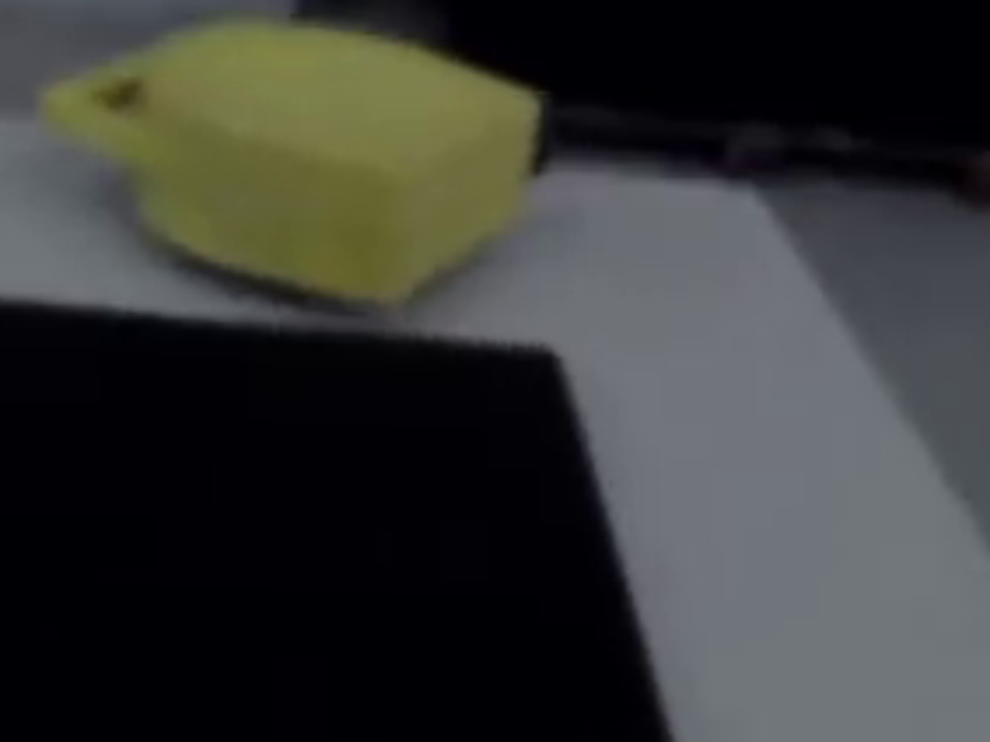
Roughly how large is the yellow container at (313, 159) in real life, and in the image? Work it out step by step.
Real size ≈ 26.0 cm
Edge pixels: (58, 87), (517, 212)
Apparent size = √((517 − 58)² + (212 − 87)²) = 476 px
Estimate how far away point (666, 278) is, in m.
1.08
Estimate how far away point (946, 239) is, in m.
3.33
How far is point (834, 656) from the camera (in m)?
0.75
